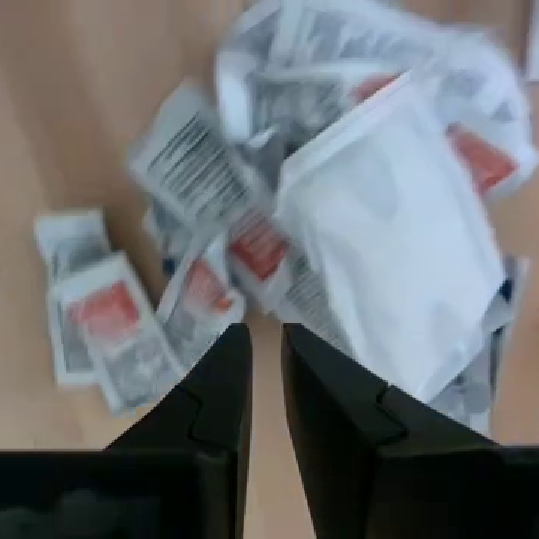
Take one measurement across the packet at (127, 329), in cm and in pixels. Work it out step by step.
Physical size ≈ 2.6 cm
Opposite edges: (88, 350), (155, 316)
Apparent size = √((155 - 88)² + (350 - 316)²) = 75 px
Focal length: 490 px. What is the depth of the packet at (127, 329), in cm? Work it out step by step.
Distance = focal length · physical size / apparent size = 490 · 2.6 / 75 = 17.0 cm
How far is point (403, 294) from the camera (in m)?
0.132
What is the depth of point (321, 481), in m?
0.079
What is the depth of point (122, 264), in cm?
16.1
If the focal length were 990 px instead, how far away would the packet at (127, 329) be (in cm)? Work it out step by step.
Distance = focal length · physical size / apparent size = 990 · 2.6 / 75 = 34.3 cm
